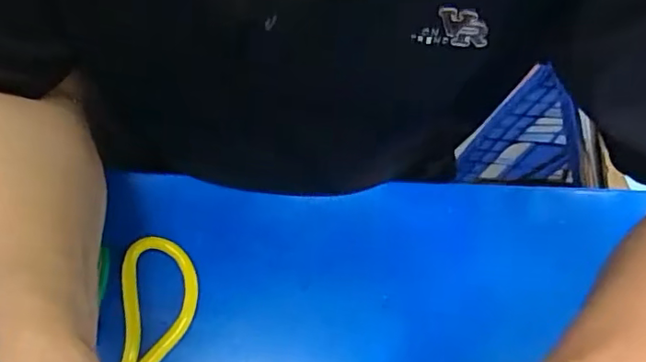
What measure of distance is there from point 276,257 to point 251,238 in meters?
0.025

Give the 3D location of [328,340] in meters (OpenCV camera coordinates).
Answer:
(0.004, 0.121, 0.419)

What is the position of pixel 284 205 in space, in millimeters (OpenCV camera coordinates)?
(-31, 20, 447)

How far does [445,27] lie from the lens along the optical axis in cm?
27.9

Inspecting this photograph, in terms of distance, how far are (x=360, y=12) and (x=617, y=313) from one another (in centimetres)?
17.2

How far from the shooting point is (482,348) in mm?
433

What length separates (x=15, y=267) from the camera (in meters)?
0.242

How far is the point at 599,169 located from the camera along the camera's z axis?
26.21 inches

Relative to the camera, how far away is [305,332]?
1.369 feet

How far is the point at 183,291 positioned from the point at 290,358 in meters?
0.093

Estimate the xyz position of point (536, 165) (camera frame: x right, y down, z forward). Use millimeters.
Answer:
(384, -26, 1049)

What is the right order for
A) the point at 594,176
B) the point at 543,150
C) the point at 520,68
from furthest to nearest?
the point at 543,150 → the point at 594,176 → the point at 520,68

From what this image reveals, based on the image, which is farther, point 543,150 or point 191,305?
point 543,150

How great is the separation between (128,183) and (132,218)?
2.6 centimetres

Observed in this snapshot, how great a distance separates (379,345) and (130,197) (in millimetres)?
217

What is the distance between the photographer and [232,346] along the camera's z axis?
0.396 m

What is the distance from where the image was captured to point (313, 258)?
17.33 inches

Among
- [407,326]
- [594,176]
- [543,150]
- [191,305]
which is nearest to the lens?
[191,305]

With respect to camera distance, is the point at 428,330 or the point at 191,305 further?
the point at 428,330

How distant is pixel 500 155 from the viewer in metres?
1.059

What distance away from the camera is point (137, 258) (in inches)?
15.66

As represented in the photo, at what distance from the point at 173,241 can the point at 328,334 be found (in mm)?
137

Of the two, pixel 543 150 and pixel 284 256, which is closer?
pixel 284 256
